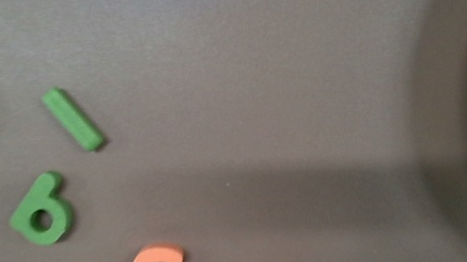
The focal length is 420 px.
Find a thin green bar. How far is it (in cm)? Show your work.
Pixel: (61, 105)
Edge pixels: (48, 91), (98, 147)
Apparent size = √((98 − 48)² + (147 − 91)²) = 75 px
True size ≈ 3.3 cm
Depth = focal length × true size ÷ apparent size = 420 × 3.3 ÷ 75 = 18.5 cm
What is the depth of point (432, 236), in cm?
19.1
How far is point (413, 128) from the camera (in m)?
0.183
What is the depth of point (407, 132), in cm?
18.3
